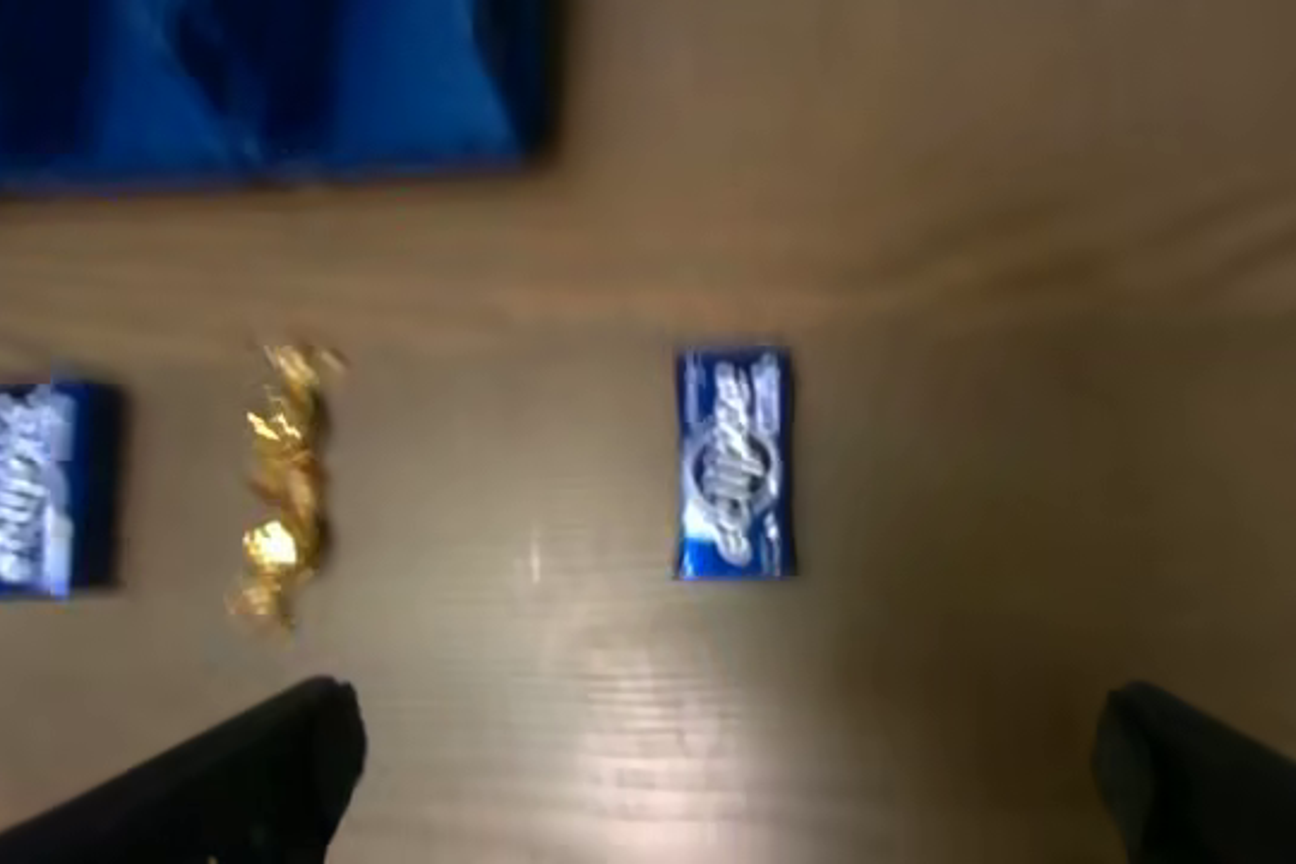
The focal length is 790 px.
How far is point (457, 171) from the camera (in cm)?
31.0
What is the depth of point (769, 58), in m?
0.312
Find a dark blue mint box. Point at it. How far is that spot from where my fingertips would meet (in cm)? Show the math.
Where the fingertips would meet: pixel (739, 681), depth ≈ 9.9 cm
Dark blue mint box: pixel (51, 423), depth ≈ 27.4 cm
Forward = object depth - fingertip depth = 27.4 - 9.9 = 17.5 cm
Right of the fingertips ≈ -24.1 cm
Down from the fingertips ≈ -3.6 cm
Total distance = sqrt(forward^2 + right^2 + down^2) = sqrt(17.5^2 + (-24.1)^2 + (-3.6)^2) = 30.0 cm
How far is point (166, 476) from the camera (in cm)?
29.2
